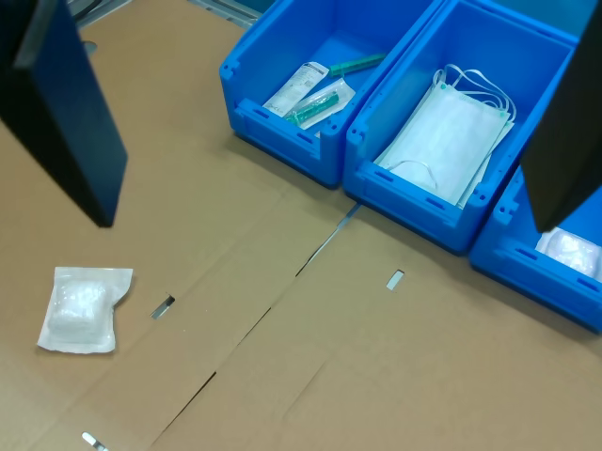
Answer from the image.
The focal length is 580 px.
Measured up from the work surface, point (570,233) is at 0.025 m.
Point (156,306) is 0.000 m above the work surface.
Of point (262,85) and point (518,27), point (518,27) is higher.
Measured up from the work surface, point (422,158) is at 0.031 m.
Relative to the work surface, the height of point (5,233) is 0.000 m.
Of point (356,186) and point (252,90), point (356,186) is lower.
